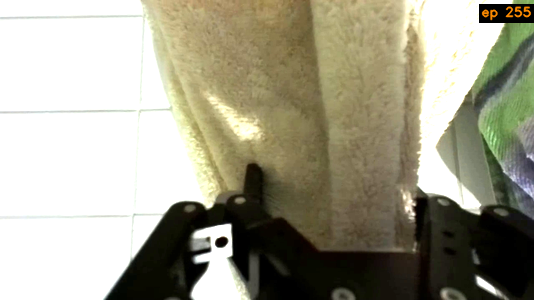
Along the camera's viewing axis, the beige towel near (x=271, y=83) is 0.16 m out.
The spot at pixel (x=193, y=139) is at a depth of 0.18 m.
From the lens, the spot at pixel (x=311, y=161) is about 0.16 m away.
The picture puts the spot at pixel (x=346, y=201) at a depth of 0.13 m.
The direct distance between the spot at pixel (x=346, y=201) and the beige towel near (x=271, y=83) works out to 0.07 m.
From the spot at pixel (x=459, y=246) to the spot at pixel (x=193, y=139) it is 0.14 m.
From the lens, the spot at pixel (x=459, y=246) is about 0.09 m away.
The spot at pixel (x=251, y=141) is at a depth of 0.16 m.
